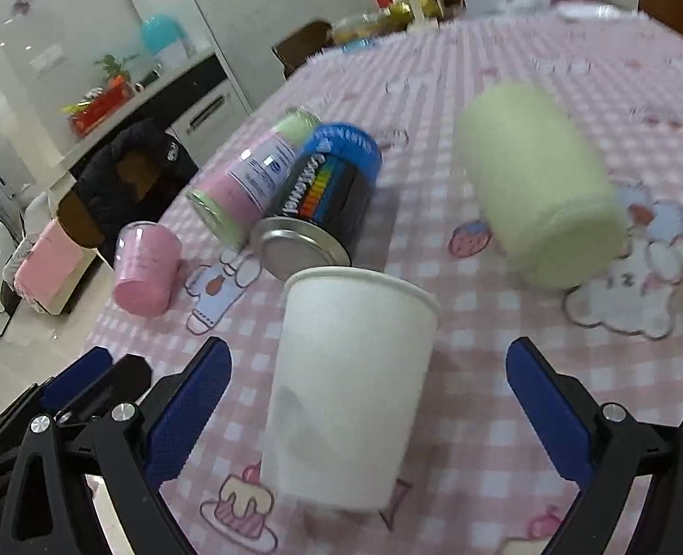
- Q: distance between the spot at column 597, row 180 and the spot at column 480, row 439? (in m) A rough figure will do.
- roughly 0.13 m
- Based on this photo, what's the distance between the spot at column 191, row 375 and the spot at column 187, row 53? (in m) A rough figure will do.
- The distance is about 1.68 m.
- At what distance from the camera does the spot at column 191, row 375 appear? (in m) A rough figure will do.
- Maybe 0.09 m.
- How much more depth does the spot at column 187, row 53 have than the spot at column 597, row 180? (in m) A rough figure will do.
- Around 1.11 m, I think.
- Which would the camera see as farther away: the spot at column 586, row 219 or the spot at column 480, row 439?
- The more distant is the spot at column 480, row 439.
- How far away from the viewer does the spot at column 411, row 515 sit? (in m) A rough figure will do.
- 0.12 m from the camera.
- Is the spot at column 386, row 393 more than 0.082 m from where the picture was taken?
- yes
